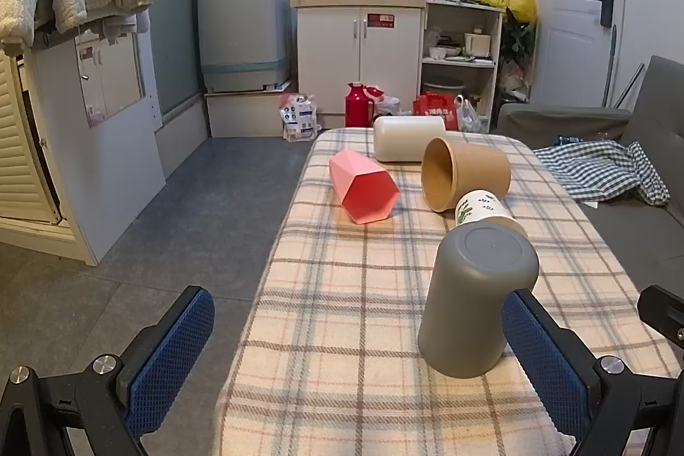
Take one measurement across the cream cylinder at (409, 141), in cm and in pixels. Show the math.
Real span ≈ 6.9 cm
Edge pixels: (409, 116), (409, 161)
Apparent span = 161 - 116 = 45 px
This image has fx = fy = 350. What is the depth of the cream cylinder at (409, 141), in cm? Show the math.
Depth = focal length × real span / apparent span = 350 × 6.9 / 45 = 53.7 cm
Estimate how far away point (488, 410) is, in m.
0.20
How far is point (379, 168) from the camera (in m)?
0.39
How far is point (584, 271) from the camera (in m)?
0.32
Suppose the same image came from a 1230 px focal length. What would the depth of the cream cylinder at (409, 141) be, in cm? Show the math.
Depth = focal length × real span / apparent span = 1230 × 6.9 / 45 = 188.6 cm
